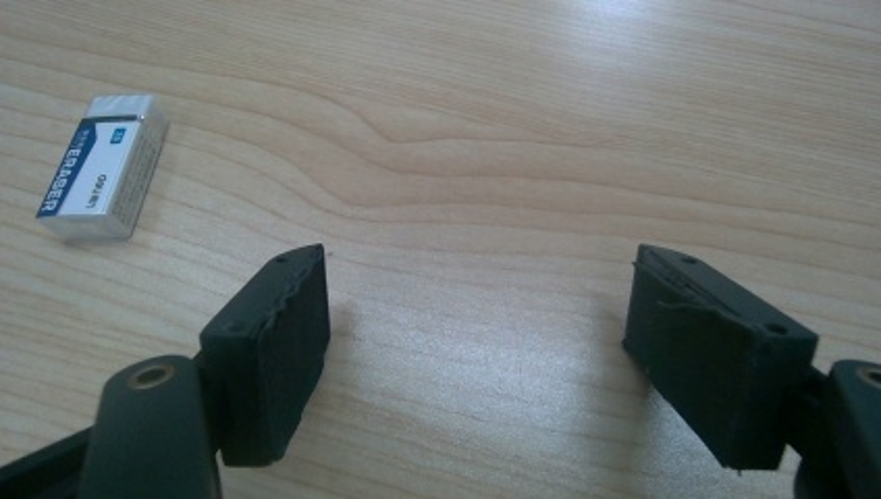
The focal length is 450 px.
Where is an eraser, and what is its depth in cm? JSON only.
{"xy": [100, 169], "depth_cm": 11.6}
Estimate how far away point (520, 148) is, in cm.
13.4
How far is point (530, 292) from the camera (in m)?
0.112
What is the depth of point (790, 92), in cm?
14.5
